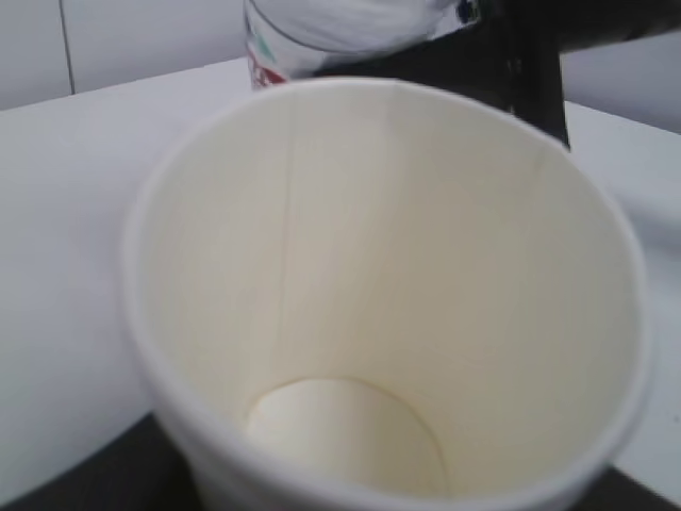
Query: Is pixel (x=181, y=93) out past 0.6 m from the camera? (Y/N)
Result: N
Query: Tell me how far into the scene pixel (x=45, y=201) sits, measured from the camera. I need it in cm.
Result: Roughly 26.7 cm from the viewpoint.
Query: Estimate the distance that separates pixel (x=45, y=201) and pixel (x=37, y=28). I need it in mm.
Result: Approximately 178 mm.
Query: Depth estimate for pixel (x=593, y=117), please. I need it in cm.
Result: Roughly 55.0 cm.
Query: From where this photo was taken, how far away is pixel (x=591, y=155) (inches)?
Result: Maybe 17.4 in.
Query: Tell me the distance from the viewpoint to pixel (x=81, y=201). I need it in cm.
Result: Close to 27.1 cm.
